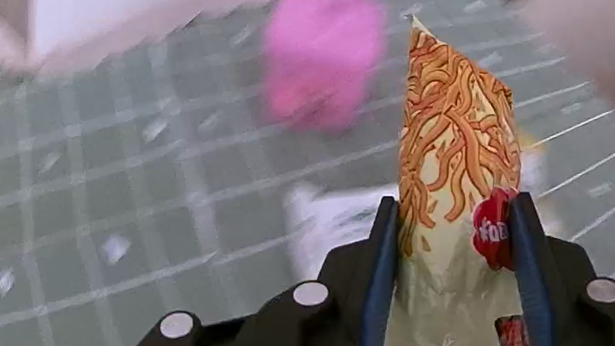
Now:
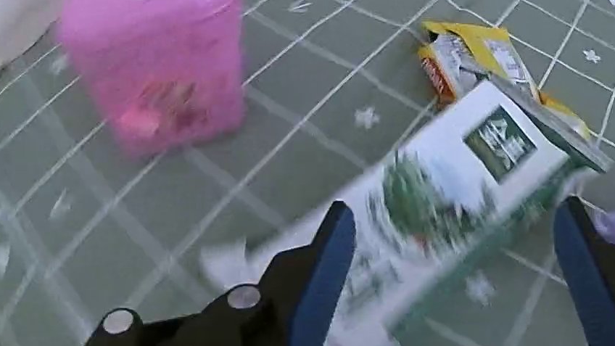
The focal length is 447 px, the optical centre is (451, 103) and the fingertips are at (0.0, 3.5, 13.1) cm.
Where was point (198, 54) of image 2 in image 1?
[341, 84]
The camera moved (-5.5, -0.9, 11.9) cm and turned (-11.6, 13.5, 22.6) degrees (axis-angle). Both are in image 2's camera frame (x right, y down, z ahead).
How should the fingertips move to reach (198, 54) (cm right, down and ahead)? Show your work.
Same point in image 1: (341, 84)
Lens distortion: too large to triangulate
Depth by eye ≈ 16.0 cm
Right of the camera ≈ -10.3 cm
Down from the camera ≈ -2.0 cm
From the fingertips = (right, down, depth) - fingertips = (-10.3, -2.0, 16.0) - (0.0, 3.5, 13.1) = (-10.3, -5.5, 2.9) cm
Would closing now pinch that exact spot? no
